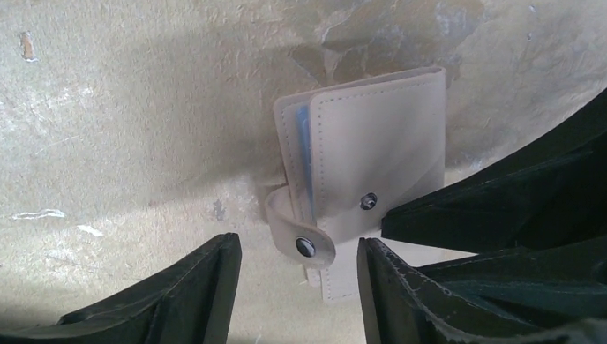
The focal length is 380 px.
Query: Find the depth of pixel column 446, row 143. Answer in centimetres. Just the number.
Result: 20.4
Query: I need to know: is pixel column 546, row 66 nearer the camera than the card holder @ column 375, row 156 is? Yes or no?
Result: no
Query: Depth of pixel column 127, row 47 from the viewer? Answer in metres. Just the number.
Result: 0.144
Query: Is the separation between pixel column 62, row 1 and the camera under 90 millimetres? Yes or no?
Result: no
